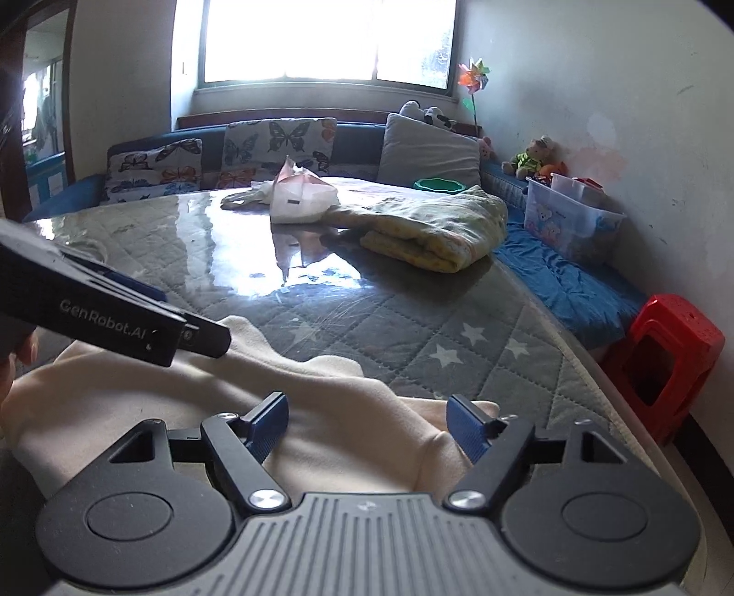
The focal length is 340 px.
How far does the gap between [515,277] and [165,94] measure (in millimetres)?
2181

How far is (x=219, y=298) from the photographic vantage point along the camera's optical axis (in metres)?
0.271

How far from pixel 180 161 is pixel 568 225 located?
6.289 ft

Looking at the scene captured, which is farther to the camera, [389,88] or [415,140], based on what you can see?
[389,88]

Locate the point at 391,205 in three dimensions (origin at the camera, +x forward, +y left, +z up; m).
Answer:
(0.454, -0.033, 0.155)

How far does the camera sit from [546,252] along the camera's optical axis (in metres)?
1.222

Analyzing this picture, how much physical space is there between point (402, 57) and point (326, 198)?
2.705 metres

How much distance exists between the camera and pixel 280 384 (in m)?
0.170

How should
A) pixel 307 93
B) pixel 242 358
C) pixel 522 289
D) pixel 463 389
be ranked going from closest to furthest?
pixel 242 358 → pixel 463 389 → pixel 522 289 → pixel 307 93

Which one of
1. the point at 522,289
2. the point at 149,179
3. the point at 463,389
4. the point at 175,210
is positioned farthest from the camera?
the point at 149,179

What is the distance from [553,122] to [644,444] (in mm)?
1886

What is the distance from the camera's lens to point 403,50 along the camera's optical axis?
2169 millimetres

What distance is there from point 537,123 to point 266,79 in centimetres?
197.0

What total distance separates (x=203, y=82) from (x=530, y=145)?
93.47 inches

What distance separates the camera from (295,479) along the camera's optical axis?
0.128m

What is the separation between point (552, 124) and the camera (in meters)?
1.432

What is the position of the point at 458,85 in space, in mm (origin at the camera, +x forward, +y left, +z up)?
(2290, -757, 1933)

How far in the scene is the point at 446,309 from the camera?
0.931 ft

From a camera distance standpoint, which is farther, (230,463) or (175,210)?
(175,210)

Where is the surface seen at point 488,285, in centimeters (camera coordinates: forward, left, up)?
(32.5, -12.1, 3.2)

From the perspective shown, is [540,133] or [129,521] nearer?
[129,521]

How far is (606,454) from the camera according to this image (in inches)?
2.65

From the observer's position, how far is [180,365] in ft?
0.556
